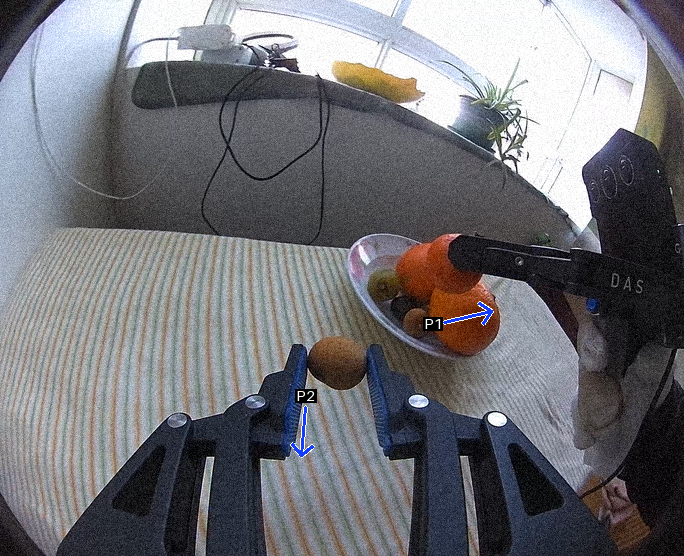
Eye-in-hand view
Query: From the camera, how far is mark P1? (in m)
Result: 0.187
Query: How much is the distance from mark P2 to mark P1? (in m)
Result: 0.179
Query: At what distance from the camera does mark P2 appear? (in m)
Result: 0.142
